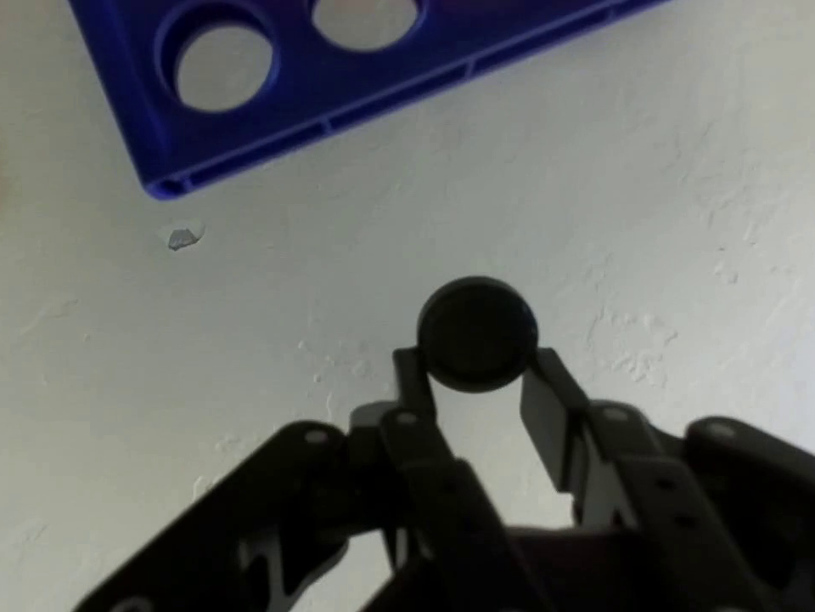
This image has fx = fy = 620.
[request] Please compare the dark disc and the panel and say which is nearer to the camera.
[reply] the panel
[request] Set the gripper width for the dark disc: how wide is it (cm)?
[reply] approximately 3 cm
